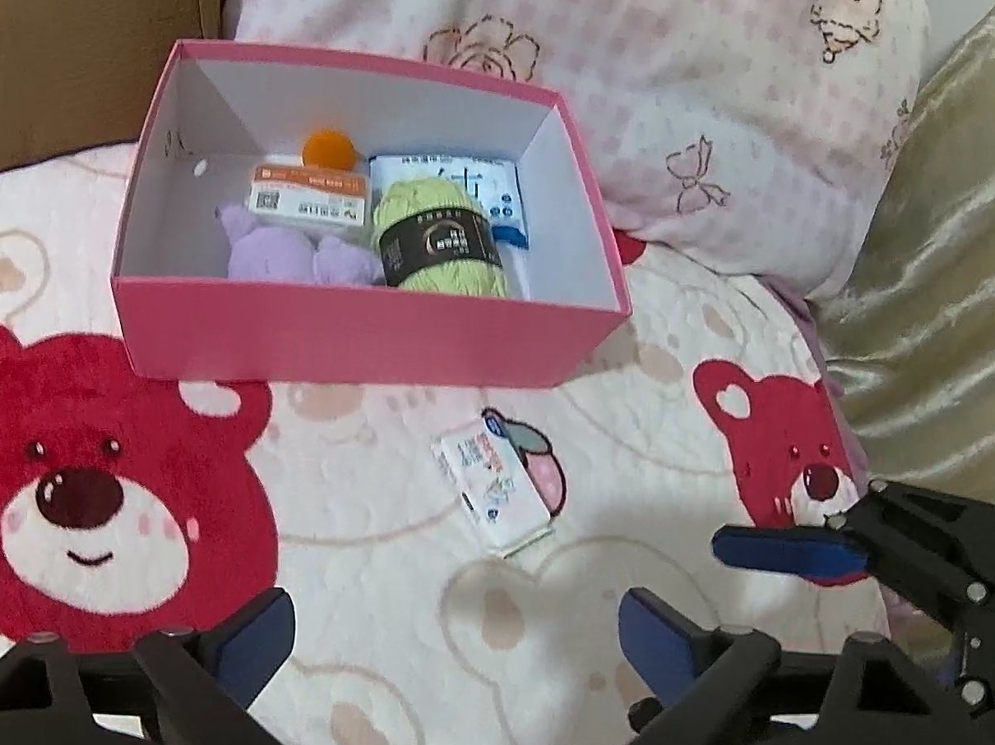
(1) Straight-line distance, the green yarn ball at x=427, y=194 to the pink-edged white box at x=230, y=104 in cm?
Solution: 16.5
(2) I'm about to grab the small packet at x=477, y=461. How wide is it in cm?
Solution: 4.5
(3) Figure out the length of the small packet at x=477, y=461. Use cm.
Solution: 8.2
